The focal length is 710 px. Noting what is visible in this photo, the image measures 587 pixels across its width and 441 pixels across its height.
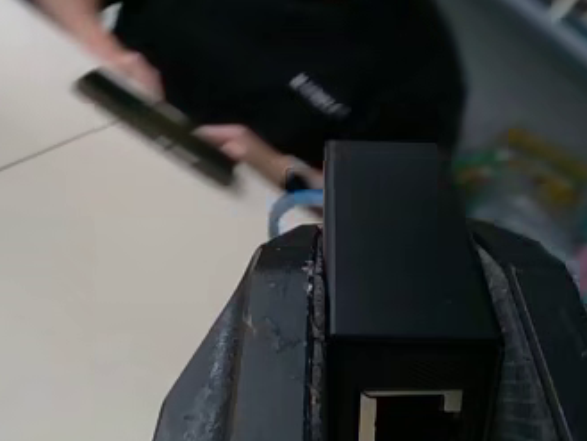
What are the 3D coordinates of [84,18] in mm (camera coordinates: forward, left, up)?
(849, 251, 244)

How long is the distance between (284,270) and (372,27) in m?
0.82

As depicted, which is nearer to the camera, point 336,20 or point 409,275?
point 409,275

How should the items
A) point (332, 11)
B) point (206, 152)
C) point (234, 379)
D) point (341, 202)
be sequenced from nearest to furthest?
point (234, 379) → point (341, 202) → point (206, 152) → point (332, 11)

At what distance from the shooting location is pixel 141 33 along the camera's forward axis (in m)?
0.88

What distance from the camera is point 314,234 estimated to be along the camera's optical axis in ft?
0.28

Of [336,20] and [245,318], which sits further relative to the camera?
[336,20]

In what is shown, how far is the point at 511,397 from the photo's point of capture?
6.9cm

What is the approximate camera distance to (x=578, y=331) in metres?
0.07

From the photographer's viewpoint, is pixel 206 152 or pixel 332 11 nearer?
pixel 206 152

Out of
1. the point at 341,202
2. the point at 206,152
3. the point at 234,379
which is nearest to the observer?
the point at 234,379

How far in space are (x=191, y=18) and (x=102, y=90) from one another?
290 millimetres

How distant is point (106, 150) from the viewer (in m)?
0.54

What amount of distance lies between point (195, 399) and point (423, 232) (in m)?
0.03

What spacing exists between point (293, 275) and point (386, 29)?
82.5 centimetres

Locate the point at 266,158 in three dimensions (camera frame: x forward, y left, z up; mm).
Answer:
(847, 31, 75)

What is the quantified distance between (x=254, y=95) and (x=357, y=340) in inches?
32.31

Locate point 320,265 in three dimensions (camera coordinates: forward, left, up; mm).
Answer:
(80, -3, -5)

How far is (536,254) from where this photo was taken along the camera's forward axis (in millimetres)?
80

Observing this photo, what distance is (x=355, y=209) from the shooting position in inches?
3.38

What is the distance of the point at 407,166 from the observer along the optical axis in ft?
0.31

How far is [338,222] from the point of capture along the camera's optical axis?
84mm
